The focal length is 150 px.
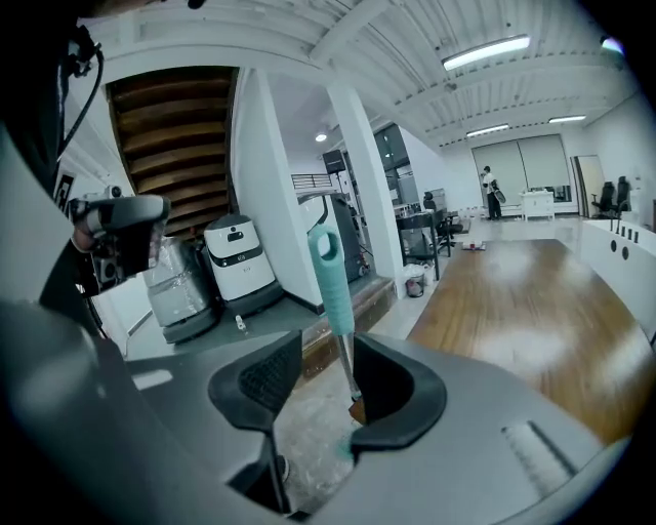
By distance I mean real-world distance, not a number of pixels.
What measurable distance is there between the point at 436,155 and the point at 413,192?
1716 millimetres

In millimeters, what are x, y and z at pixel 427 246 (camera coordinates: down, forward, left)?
(-151, 2097, -1503)

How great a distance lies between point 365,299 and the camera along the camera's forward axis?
4.315ft

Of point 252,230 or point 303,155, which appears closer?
point 252,230

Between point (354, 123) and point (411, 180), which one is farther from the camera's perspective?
point (411, 180)

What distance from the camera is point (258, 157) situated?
1.210m

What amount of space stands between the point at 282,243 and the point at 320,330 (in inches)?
31.69

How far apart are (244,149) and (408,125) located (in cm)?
320.2

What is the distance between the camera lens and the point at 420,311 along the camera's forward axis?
1.354 metres

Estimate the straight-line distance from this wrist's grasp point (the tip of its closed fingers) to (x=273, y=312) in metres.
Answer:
1.556

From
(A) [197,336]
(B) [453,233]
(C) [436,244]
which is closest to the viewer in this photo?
(A) [197,336]

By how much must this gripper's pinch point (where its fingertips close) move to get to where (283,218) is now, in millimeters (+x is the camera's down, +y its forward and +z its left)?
(-353, 1079, 348)

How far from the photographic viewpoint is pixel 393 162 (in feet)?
19.137

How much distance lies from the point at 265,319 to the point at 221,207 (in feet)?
6.425

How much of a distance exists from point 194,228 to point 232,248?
129.2cm

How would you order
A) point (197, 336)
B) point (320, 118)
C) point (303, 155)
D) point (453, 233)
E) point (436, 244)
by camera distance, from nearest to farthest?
point (197, 336) → point (436, 244) → point (453, 233) → point (320, 118) → point (303, 155)

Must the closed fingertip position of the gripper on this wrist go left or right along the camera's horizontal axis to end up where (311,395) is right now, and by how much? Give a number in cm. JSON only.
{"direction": "left", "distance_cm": 10.5}

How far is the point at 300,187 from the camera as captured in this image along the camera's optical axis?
6.897 m

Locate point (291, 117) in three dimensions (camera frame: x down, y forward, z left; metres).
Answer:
(-5.198, 4.546, 1.361)

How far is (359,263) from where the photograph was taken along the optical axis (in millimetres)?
1773

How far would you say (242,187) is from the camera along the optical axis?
1903 millimetres

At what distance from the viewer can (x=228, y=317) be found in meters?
1.497

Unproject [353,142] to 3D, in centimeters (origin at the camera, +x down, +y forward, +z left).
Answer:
(-118.7, 138.0, -25.8)

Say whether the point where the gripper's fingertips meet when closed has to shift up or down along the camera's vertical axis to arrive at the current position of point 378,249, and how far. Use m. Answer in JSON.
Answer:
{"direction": "up", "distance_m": 0.128}

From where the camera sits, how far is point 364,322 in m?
1.273

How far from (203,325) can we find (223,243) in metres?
0.874

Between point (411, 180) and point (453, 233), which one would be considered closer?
point (453, 233)
